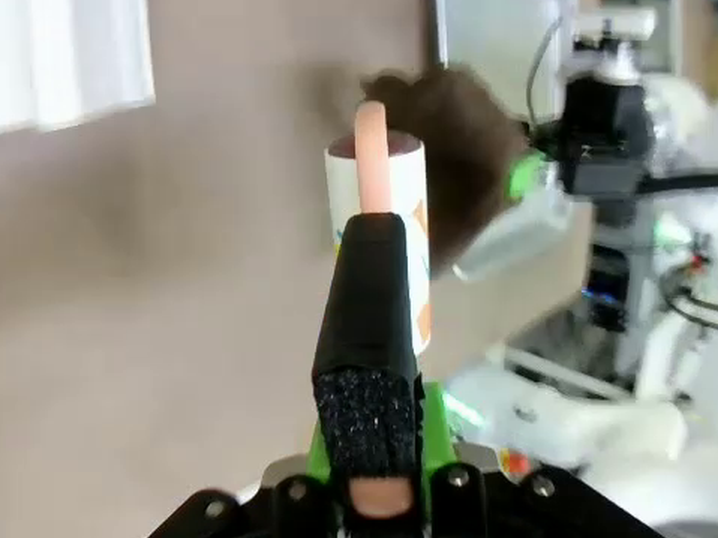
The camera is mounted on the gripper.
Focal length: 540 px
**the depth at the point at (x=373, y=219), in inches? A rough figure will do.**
7

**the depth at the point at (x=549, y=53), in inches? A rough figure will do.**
26

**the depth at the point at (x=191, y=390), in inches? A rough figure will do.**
17

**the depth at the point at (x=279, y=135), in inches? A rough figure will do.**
17

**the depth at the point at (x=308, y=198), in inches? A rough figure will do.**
18

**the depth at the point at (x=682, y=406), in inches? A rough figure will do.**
90

